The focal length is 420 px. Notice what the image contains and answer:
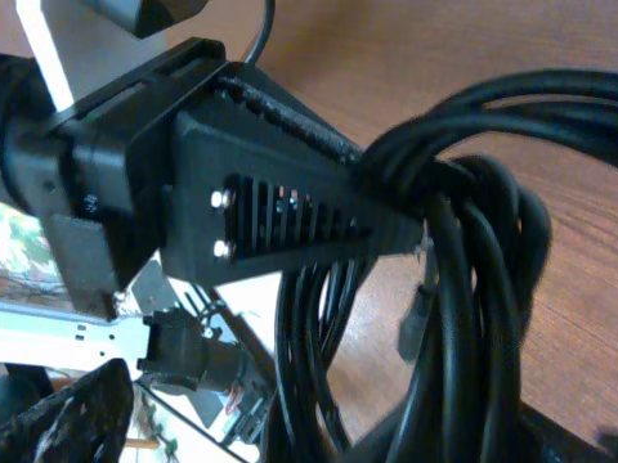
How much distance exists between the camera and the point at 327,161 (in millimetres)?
124

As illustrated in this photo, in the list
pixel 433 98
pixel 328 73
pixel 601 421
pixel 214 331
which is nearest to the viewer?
pixel 601 421

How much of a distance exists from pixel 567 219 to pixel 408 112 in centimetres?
25.0

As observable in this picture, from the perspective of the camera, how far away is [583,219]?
0.384m

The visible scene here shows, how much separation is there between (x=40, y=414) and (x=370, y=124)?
0.582 meters

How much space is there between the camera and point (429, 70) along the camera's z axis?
1.873ft

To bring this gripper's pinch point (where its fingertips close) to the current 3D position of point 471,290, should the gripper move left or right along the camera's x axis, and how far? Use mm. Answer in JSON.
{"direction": "right", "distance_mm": 37}

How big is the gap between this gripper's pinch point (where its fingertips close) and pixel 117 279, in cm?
6.0

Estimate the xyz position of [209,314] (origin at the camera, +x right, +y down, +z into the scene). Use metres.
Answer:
(-0.148, 0.123, 0.612)

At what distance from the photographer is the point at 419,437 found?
80mm

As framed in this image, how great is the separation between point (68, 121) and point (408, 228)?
10.0 cm

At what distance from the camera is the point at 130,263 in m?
0.120

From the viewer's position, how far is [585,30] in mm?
454

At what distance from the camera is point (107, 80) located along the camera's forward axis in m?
0.128

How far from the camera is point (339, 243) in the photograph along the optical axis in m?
0.133

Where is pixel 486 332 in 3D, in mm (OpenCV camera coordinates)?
(35, 20, 84)

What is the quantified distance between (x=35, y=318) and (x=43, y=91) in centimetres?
32.4

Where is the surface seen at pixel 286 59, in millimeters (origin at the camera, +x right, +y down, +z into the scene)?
(-45, -336, 814)

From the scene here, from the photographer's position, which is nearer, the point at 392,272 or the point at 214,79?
the point at 214,79

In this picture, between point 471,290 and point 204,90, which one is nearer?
point 471,290

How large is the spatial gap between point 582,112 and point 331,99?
24.17 inches

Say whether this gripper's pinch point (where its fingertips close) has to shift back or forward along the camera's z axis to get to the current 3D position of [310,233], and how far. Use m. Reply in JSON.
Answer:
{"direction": "forward", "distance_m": 0.038}

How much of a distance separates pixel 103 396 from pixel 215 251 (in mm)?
62

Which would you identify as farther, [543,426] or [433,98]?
[433,98]

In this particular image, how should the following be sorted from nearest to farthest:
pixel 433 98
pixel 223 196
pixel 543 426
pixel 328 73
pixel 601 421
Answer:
pixel 543 426 → pixel 223 196 → pixel 601 421 → pixel 433 98 → pixel 328 73

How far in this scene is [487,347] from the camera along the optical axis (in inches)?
3.25

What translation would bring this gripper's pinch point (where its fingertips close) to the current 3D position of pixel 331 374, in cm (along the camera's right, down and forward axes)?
(2.9, 13.1, 38.8)
